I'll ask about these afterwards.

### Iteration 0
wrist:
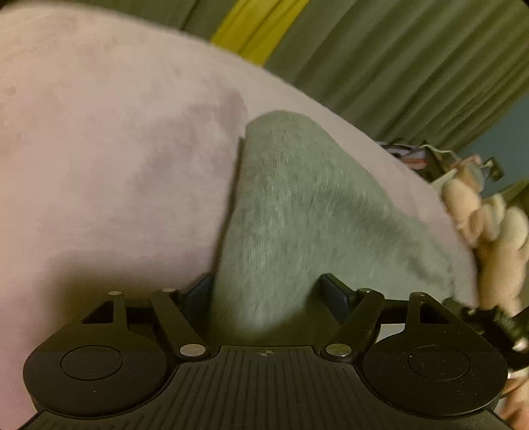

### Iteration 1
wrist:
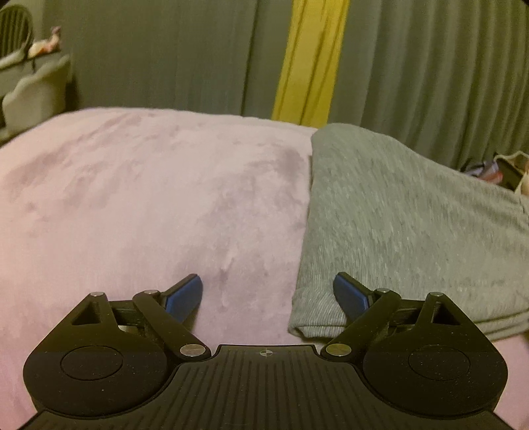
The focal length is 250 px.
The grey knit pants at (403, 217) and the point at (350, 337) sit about 14.7 cm from each other.
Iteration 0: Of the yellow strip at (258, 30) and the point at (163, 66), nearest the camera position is the point at (163, 66).
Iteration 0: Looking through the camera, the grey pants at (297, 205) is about 14.6 cm away.
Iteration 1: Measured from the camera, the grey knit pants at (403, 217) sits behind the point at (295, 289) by 2.5 cm.
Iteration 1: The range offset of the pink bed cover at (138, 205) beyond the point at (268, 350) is 14.8 cm.
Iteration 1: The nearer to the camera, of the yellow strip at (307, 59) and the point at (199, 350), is the point at (199, 350).
